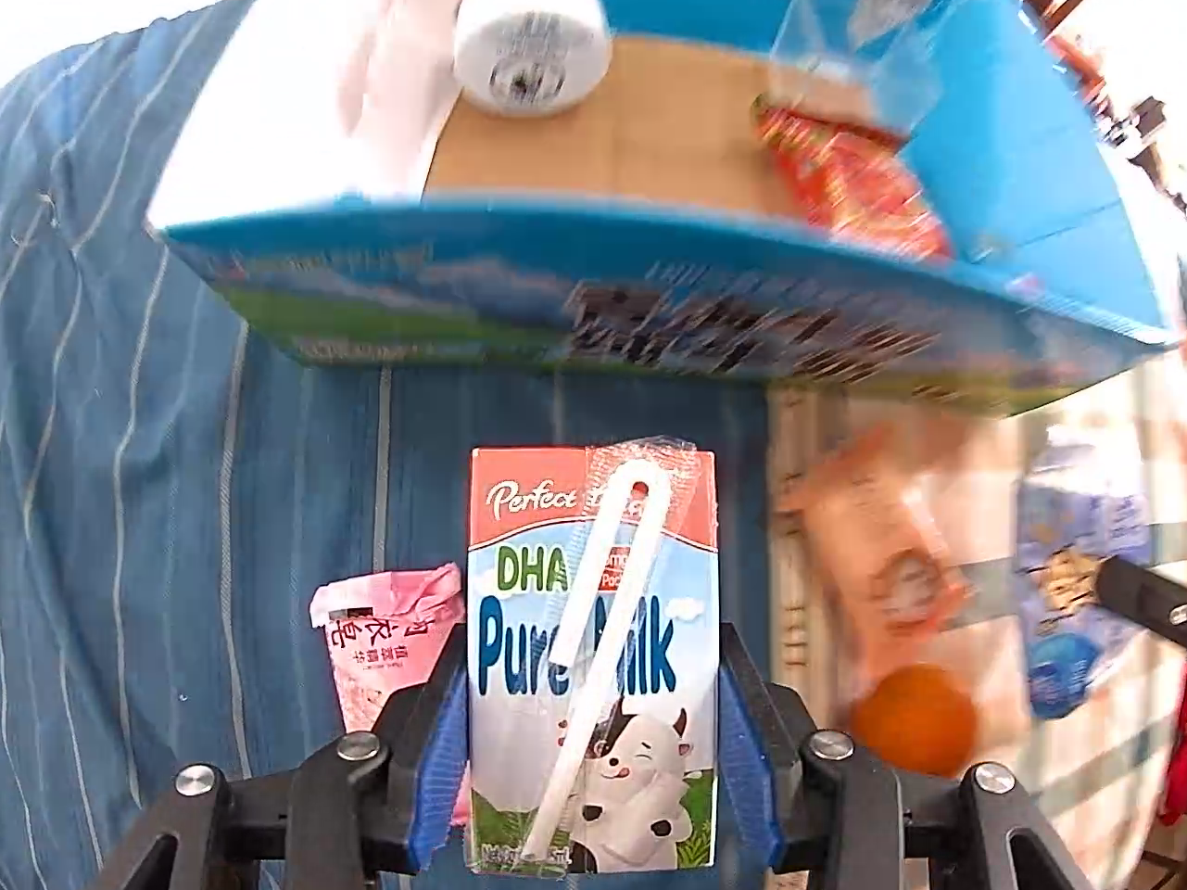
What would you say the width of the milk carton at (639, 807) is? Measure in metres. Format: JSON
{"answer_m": 0.046}
